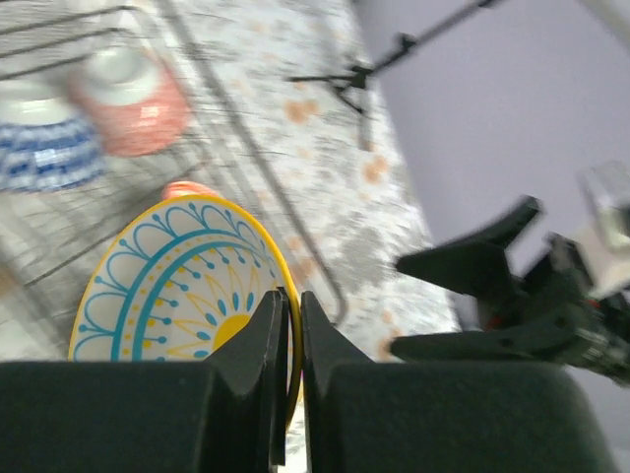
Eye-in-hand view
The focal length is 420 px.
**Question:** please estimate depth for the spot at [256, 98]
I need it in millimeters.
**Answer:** 614 millimeters

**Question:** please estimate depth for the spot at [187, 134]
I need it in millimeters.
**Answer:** 523 millimeters

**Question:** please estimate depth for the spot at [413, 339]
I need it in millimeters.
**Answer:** 295 millimeters

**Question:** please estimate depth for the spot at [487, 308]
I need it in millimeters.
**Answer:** 346 millimeters

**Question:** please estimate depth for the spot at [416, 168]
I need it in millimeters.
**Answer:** 895 millimeters

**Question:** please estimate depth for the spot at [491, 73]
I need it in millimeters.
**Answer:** 747 millimeters

